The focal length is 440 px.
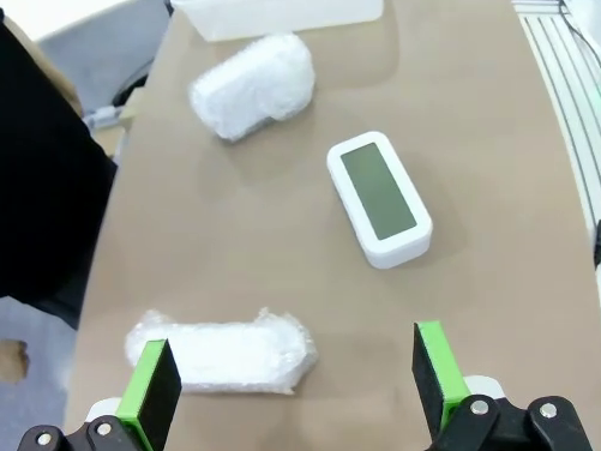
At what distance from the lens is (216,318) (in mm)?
457

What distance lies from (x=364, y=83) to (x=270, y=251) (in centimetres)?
25.7

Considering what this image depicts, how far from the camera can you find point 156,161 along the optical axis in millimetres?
578

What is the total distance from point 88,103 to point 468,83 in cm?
212.7

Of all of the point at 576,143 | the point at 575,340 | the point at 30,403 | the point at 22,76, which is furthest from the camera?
the point at 30,403

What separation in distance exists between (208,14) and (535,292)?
1.861 ft

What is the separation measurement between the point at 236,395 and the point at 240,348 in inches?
3.68

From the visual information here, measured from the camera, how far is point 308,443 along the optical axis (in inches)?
14.93

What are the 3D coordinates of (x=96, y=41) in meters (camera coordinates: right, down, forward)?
(-1.273, -1.153, 2.360)

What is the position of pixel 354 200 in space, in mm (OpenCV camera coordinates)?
(53, -24, 429)

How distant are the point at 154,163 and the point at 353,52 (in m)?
0.320

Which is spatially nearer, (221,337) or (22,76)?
(221,337)

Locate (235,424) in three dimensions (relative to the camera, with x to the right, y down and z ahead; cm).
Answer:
(-6.4, 19.8, 40.2)

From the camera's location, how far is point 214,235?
1.651 feet

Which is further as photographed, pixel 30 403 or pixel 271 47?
pixel 30 403

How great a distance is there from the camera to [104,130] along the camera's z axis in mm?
1885

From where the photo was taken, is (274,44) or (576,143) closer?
(274,44)

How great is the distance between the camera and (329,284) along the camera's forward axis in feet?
1.461

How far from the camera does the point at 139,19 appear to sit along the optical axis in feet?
7.611

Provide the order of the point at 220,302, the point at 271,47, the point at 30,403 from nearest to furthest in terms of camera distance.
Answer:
the point at 220,302, the point at 271,47, the point at 30,403

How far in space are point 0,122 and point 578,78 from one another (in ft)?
3.044

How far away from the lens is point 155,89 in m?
0.649

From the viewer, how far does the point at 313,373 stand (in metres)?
0.409
